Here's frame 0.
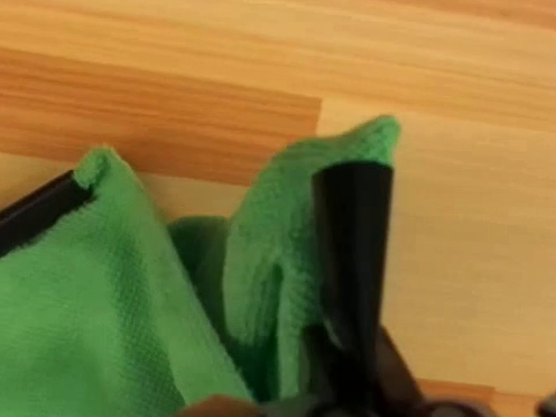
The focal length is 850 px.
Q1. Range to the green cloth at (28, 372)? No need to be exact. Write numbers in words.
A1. Ten inches

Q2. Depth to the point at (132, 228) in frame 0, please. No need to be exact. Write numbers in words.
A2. Ten inches

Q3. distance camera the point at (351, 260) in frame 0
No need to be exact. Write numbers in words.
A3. Six inches

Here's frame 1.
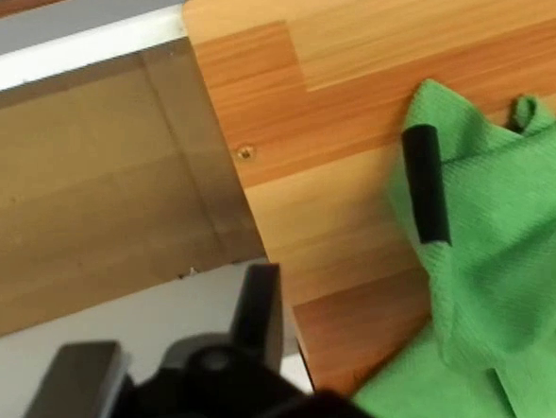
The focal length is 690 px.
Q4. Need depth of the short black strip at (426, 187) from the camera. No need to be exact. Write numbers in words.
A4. Nine inches

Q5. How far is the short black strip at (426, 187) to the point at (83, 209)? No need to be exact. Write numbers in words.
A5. Nine inches

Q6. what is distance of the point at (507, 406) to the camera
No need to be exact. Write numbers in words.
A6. Ten inches

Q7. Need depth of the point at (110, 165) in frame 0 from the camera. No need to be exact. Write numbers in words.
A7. Ten inches

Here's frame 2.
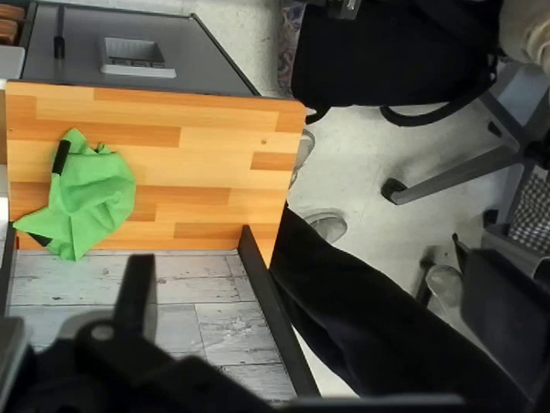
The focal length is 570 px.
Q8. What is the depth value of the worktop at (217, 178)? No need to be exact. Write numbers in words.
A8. Thirty-one inches

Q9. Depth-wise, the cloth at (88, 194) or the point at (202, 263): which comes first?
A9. The cloth at (88, 194)

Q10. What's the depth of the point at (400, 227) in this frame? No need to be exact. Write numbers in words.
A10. Sixty-six inches

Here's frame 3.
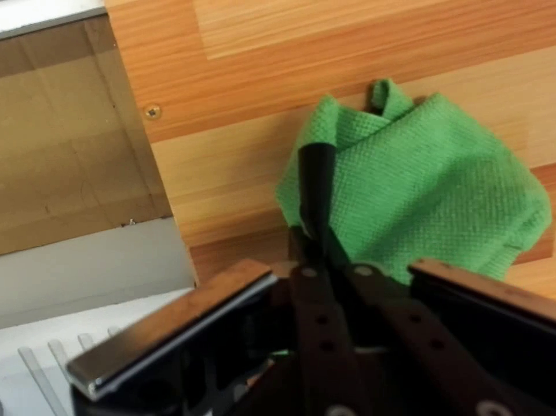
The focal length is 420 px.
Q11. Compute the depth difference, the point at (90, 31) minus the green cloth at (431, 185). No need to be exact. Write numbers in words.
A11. Two inches

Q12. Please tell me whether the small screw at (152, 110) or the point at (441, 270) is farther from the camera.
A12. The small screw at (152, 110)

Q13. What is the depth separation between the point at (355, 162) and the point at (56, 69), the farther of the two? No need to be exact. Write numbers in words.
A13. Three inches

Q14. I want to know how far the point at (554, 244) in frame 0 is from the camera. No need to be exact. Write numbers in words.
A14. Eleven inches

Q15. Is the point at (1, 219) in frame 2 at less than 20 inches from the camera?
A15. No

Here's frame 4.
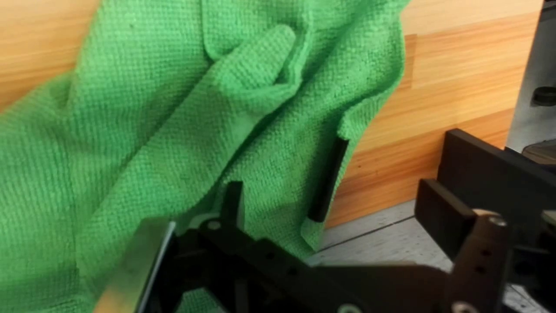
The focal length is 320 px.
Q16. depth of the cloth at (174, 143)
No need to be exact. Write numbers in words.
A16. Five inches

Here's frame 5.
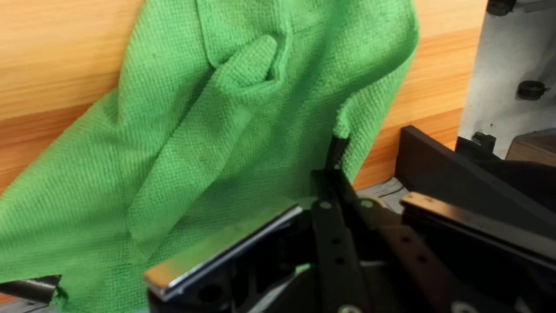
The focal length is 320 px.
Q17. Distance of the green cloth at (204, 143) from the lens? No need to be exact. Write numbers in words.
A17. Six inches

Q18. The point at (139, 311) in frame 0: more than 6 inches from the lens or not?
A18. Yes

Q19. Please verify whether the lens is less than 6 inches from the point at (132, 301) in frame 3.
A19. No

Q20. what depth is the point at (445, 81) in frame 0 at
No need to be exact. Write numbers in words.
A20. Ten inches

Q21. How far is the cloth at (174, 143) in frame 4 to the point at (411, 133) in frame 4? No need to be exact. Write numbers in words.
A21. Five inches

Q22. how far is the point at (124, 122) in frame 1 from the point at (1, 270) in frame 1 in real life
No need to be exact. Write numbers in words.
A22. Five inches

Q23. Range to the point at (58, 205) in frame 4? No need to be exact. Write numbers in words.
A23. Five inches

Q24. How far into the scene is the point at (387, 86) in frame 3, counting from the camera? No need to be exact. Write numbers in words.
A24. Eight inches

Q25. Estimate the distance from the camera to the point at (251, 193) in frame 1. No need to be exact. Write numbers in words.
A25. Eleven inches

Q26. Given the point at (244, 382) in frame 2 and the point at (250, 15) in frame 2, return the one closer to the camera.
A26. The point at (244, 382) in frame 2

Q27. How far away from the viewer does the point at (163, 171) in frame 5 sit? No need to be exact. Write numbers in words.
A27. Six inches

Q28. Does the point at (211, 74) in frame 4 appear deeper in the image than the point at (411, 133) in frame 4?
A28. No

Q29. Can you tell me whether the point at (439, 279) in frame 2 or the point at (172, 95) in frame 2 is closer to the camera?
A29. The point at (172, 95) in frame 2

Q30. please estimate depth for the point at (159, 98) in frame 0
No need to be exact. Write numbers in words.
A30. Ten inches

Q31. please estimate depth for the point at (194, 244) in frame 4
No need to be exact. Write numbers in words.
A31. Four inches

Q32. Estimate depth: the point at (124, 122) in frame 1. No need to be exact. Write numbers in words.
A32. Fourteen inches

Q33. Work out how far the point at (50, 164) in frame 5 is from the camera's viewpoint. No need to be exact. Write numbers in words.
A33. Six inches

